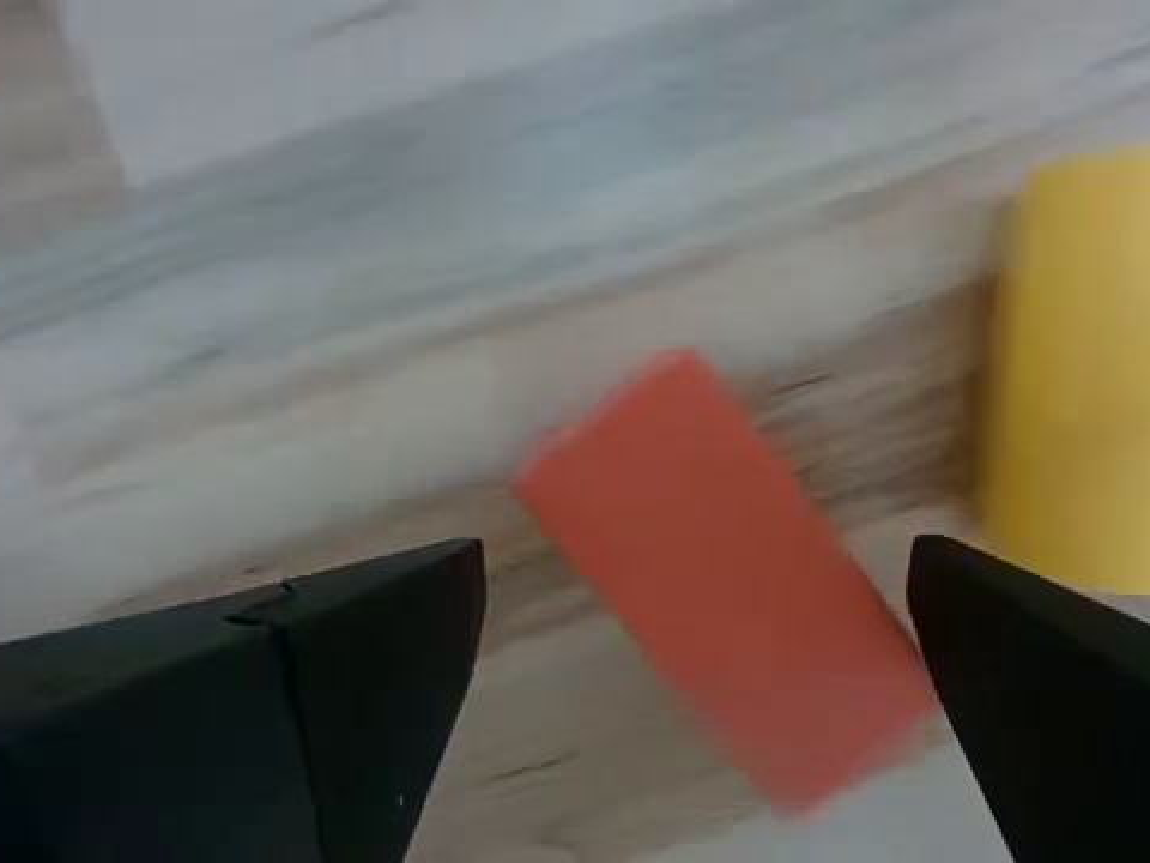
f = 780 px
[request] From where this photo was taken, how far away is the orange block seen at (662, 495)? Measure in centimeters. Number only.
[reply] 11.1
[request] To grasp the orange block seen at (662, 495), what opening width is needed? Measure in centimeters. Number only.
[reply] 3.2
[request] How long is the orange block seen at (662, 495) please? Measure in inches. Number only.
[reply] 2.6
